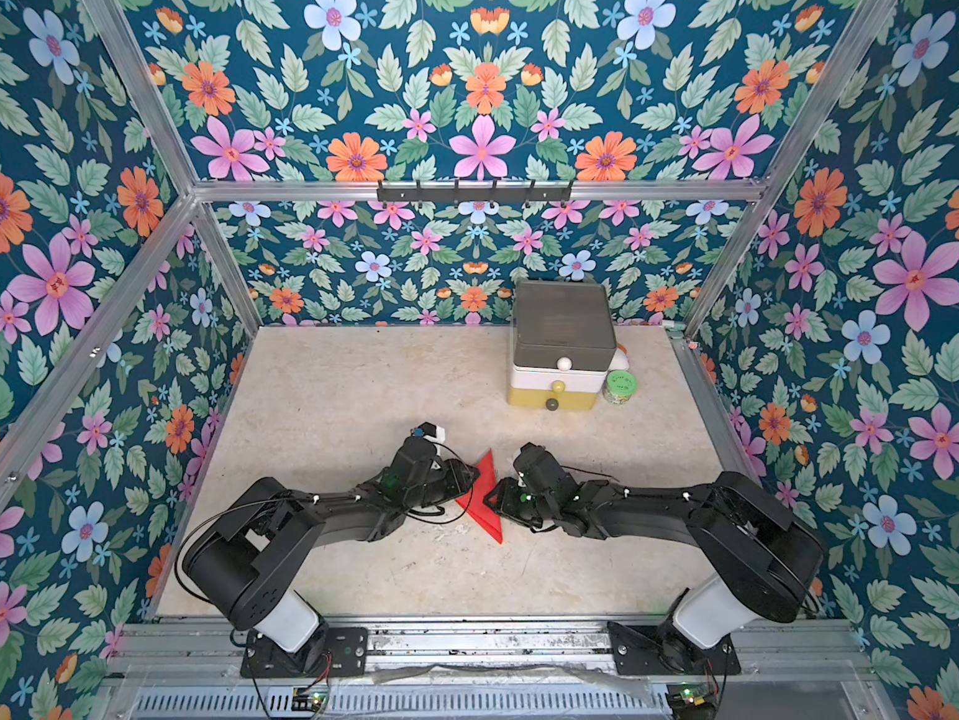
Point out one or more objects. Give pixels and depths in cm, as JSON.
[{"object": "aluminium front rail", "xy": [154, 656], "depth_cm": 76.5}, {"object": "white orange object behind cabinet", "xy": [621, 360], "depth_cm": 110.4}, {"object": "green lidded jar", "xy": [620, 386], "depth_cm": 104.5}, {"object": "small three-drawer cabinet", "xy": [563, 341], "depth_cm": 91.8}, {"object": "black hook rail", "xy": [494, 193], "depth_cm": 93.4}]
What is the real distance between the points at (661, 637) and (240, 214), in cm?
112.6
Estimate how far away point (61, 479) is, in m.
0.676
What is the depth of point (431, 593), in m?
0.813
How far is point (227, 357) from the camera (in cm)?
114.7
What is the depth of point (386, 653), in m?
0.763
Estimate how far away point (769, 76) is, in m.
0.800
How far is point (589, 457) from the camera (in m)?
0.986
